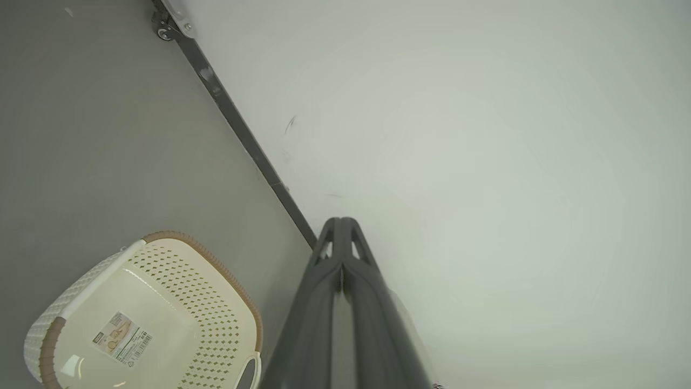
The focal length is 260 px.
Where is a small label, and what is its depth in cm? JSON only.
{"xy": [123, 339], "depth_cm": 42.9}
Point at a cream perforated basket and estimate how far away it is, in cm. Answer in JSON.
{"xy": [152, 326], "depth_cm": 47.7}
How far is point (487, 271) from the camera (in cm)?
102.3
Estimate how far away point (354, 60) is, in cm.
67.6
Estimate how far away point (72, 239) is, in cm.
40.0
